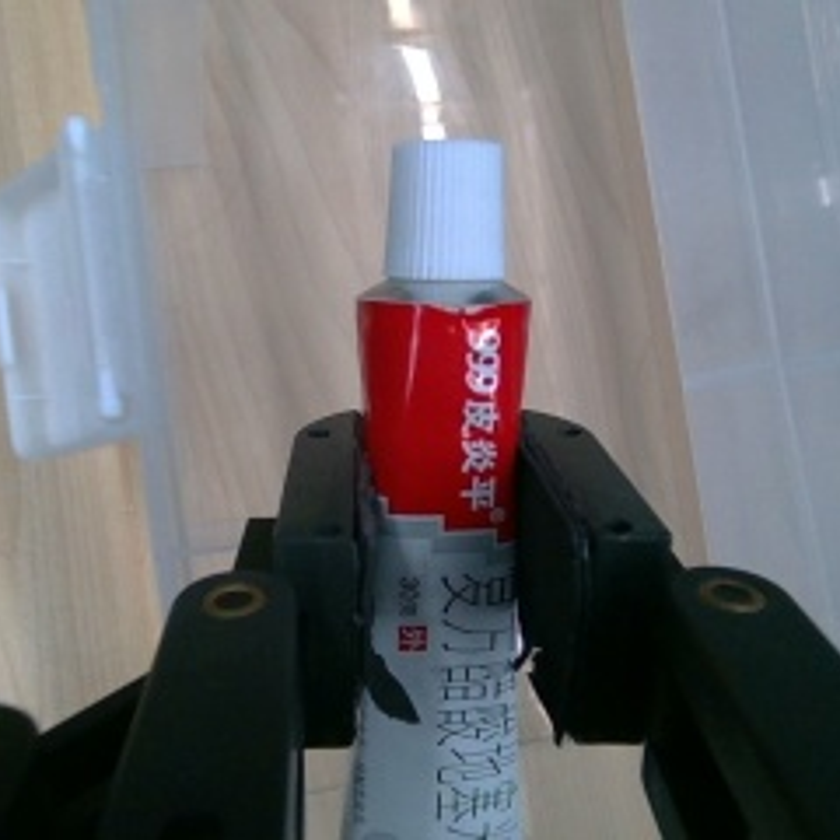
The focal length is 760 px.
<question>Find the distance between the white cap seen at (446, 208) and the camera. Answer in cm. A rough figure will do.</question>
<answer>Around 9 cm.</answer>
